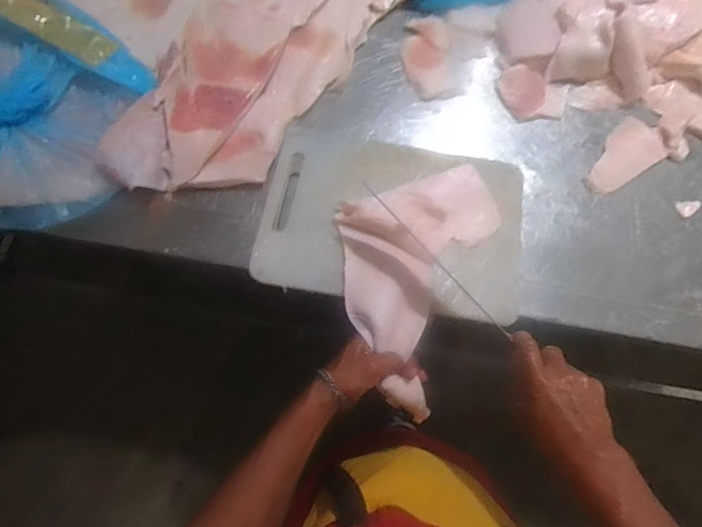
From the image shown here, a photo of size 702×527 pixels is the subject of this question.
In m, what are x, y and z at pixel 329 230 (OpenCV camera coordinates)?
(-0.028, -0.044, 0.583)

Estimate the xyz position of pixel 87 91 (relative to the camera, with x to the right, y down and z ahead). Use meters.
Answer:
(-0.347, -0.227, 0.586)

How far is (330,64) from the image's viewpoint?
0.663 meters

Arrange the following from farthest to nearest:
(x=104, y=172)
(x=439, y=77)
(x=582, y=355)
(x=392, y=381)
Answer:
(x=582, y=355), (x=439, y=77), (x=104, y=172), (x=392, y=381)

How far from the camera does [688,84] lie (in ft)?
2.164

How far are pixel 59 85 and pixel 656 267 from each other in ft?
2.709

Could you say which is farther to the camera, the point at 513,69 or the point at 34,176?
the point at 513,69

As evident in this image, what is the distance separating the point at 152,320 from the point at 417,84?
79.8 centimetres

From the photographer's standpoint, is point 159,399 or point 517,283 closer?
point 517,283

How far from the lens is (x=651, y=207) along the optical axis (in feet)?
2.083

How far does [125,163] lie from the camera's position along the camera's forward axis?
22.92 inches

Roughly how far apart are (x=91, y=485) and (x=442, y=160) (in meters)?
1.141

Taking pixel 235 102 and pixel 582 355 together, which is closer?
pixel 235 102

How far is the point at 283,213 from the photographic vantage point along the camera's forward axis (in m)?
0.597

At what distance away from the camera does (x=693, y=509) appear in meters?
1.234

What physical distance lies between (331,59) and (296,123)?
115 millimetres

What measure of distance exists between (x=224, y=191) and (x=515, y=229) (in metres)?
0.400

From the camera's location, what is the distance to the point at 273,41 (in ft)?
2.057

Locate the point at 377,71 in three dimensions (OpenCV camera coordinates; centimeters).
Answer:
(4.1, -29.1, 67.6)

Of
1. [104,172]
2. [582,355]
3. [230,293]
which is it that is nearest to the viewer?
[104,172]

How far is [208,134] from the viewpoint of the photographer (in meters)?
0.606

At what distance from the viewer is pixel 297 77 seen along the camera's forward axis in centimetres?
65.0

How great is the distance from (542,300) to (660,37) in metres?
0.436
